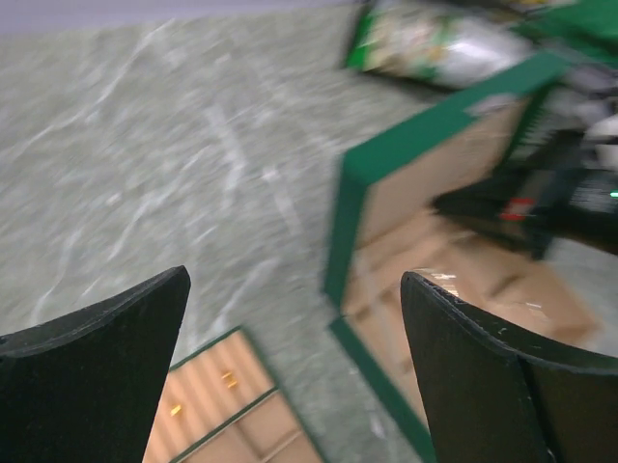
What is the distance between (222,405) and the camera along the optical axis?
33.0cm

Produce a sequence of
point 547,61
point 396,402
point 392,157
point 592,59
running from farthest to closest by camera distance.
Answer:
point 592,59
point 396,402
point 547,61
point 392,157

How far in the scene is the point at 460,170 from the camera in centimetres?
35.0

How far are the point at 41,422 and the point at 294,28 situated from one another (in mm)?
624

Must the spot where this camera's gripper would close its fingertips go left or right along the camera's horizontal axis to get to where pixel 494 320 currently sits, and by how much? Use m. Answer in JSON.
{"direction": "right", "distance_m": 0.053}

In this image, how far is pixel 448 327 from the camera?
0.321 ft

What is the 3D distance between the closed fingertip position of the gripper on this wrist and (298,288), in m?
0.264

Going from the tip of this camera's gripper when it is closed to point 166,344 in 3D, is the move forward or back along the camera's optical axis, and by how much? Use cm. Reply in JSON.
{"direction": "back", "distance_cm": 2.1}

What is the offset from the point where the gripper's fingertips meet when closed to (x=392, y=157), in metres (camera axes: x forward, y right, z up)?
(0.075, 0.056, 0.063)

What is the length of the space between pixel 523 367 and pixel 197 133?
0.464m

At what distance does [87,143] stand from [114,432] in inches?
16.79

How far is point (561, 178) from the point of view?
0.277m

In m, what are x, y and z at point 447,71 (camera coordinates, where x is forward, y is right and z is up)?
(0.506, 0.189, 0.219)

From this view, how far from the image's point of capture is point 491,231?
32.0 centimetres

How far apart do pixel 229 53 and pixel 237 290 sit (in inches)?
13.72

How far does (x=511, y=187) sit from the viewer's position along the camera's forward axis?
0.312 meters

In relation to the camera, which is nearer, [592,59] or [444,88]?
[592,59]

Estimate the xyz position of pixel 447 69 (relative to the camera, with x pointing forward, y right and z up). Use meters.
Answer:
(0.503, 0.187, 0.220)

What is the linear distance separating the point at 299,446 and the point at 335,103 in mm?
426

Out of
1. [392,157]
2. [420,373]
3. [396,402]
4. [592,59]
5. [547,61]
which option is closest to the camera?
[420,373]

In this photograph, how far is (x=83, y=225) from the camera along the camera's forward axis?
1.292 feet

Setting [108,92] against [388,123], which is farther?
[388,123]

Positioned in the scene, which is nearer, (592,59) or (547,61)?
(547,61)

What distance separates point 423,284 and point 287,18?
589 mm

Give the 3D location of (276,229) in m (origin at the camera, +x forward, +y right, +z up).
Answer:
(0.435, -0.036, 0.006)

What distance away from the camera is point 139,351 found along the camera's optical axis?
10.8 cm

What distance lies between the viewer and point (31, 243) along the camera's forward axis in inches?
14.81
